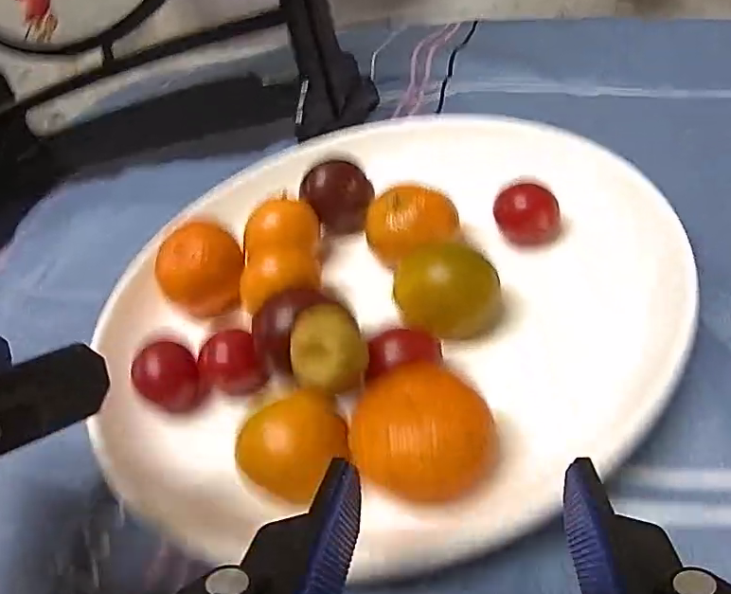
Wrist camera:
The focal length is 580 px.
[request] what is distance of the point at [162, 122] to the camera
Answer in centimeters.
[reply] roughly 42.7 cm
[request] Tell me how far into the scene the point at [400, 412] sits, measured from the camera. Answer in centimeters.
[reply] roughly 16.5 cm
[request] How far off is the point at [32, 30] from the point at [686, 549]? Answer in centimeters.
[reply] roughly 53.4 cm
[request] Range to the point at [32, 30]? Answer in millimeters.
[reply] roughly 387 mm
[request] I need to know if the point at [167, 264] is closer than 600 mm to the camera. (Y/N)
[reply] Y
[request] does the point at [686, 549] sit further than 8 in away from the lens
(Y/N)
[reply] N
